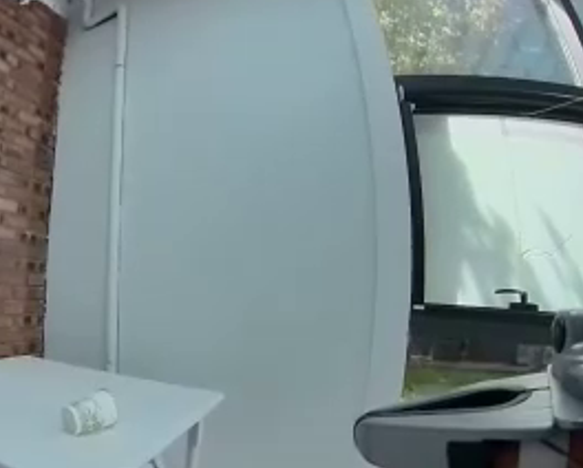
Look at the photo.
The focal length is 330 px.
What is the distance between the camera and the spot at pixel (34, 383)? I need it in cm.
That's 61.4cm.

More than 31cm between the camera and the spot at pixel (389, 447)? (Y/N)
N

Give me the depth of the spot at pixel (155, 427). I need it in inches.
19.9in or so.

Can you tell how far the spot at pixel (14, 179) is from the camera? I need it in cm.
About 103.7cm.

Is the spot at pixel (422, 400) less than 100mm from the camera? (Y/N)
N

